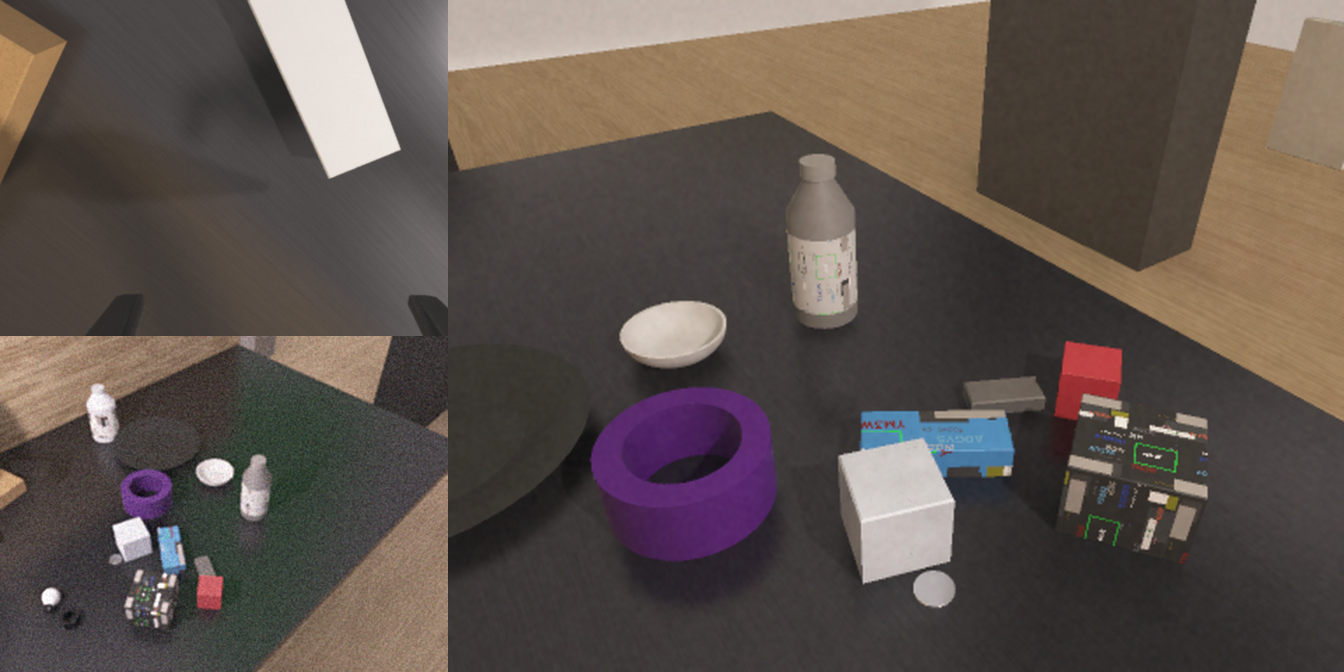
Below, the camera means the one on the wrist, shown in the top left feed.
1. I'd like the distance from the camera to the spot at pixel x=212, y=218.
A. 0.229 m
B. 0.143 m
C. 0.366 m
A
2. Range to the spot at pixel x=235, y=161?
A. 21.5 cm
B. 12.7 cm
A
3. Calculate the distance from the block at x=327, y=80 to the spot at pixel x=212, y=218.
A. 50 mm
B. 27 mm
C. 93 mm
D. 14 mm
C
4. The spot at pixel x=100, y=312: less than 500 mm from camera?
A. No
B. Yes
B
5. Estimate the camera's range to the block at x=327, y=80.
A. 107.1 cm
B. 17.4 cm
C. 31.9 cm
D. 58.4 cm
B
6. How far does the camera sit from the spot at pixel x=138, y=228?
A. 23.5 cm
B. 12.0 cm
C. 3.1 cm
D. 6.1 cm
A
